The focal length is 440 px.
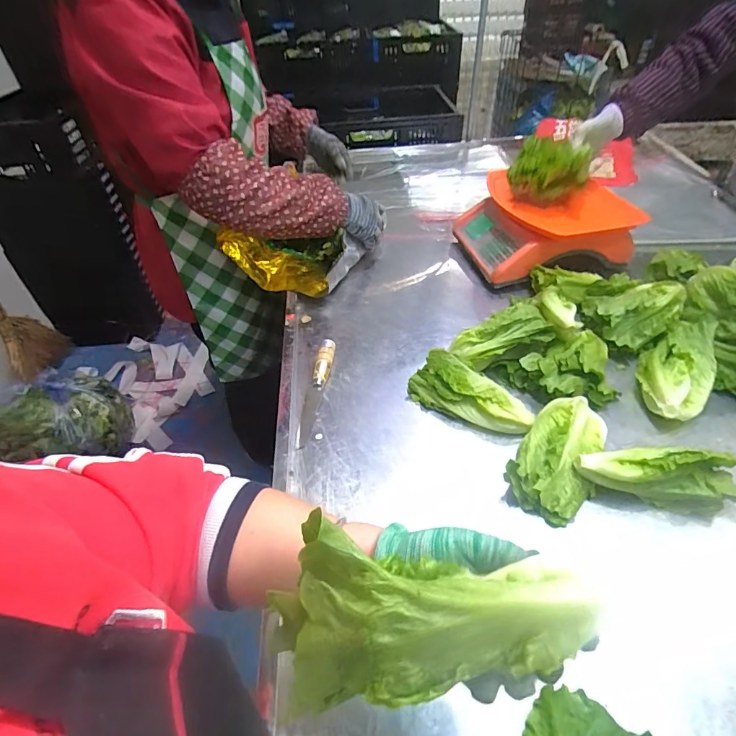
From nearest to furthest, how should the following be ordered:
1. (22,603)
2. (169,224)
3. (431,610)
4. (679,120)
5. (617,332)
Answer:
1. (22,603)
2. (431,610)
3. (617,332)
4. (169,224)
5. (679,120)

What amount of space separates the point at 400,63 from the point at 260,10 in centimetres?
62.9

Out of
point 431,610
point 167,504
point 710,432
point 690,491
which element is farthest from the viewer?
point 710,432

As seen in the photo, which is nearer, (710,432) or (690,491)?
(690,491)

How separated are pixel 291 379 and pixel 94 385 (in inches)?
47.91

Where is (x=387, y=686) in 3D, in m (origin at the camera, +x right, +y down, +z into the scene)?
(0.010, 0.161, 0.222)

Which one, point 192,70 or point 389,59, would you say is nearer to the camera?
point 192,70

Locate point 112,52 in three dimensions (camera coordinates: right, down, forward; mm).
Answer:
(-343, -424, 590)

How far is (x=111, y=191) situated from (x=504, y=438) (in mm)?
1742

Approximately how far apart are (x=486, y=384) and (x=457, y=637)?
0.438 m

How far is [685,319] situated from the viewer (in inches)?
27.83

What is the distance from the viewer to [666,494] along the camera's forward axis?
524mm

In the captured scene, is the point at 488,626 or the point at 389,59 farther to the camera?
the point at 389,59

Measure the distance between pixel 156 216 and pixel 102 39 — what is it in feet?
0.943

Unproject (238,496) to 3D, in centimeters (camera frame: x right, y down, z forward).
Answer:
(-10.1, 10.0, 34.3)

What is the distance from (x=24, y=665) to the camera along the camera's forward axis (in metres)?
0.171

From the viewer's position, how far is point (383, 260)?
1.021 metres

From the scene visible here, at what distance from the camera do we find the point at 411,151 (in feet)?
4.764

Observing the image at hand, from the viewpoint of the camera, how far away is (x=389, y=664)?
22.1 cm

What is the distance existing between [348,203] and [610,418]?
1.894 feet

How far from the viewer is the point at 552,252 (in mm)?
845

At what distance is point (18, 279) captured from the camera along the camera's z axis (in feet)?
5.817

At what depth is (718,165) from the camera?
203.8cm
